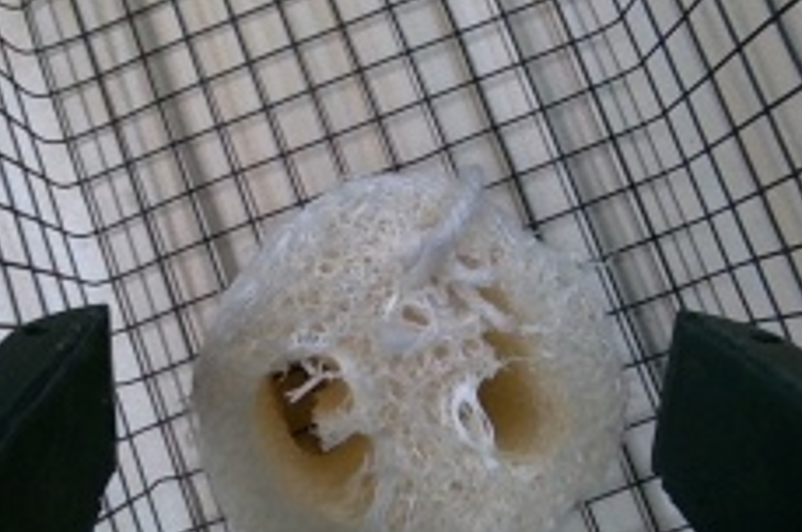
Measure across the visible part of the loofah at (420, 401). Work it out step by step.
Physical size ≈ 5.8 cm
Opposite edges: (244, 266), (566, 513)
Size in pixels = √((566 − 244)² + (513 − 266)²) = 406 px
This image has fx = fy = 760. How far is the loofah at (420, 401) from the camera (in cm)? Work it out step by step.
Depth = focal length × physical size ÷ size in pixels = 760 × 5.8 ÷ 406 = 10.9 cm
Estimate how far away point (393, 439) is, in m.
0.108
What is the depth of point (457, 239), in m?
0.101
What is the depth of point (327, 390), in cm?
11.0
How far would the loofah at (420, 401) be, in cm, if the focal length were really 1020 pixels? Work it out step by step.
Depth = focal length × physical size ÷ size in pixels = 1020 × 5.8 ÷ 406 = 14.6 cm
